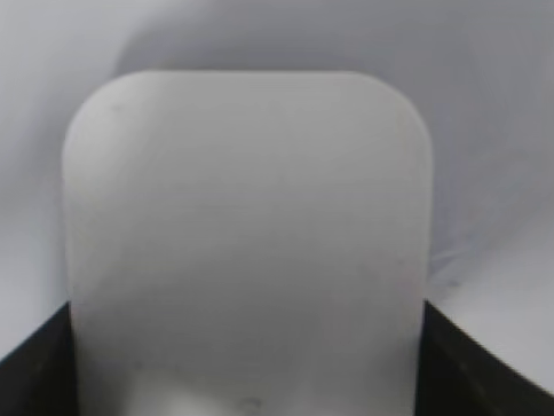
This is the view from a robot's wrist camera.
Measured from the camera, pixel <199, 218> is 9 cm away.
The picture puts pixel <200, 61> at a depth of 12 cm.
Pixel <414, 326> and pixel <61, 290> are 9 cm apart.
